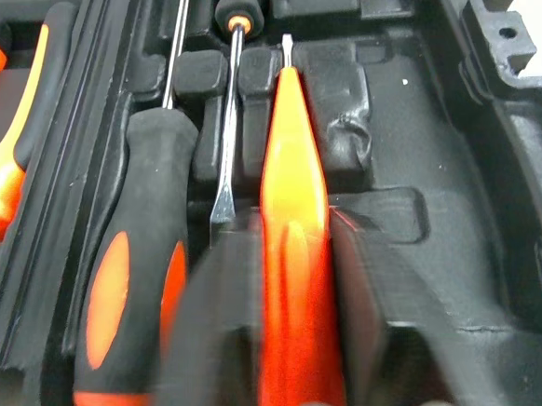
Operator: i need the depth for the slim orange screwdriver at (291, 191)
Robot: 3.8 in, roughly.
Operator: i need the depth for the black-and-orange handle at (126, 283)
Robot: 3.5 in, roughly.
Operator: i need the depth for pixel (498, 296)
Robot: 4.0 in, roughly.
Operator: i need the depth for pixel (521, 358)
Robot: 3.8 in, roughly.
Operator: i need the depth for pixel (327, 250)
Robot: 3.5 in, roughly.
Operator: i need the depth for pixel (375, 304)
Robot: 2.5 in, roughly.
